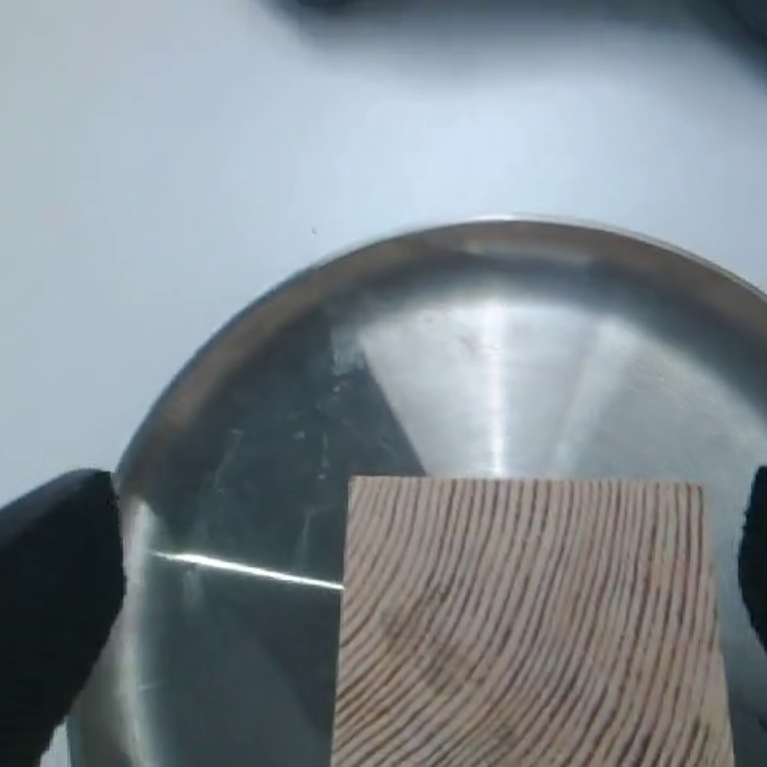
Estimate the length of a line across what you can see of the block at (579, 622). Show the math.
Actual span ≈ 7.7 cm
Edge pixels: (341, 622), (715, 622)
Apparent span = 715 − 341 = 374 px
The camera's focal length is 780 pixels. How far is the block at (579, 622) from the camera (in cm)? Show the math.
Depth = focal length × actual span ÷ apparent span = 780 × 7.7 ÷ 374 = 16.1 cm
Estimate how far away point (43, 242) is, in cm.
32.5
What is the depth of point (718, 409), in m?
0.25
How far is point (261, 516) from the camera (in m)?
0.26
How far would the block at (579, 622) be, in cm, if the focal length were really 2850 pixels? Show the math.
Depth = focal length × actual span ÷ apparent span = 2850 × 7.7 ÷ 374 = 58.7 cm
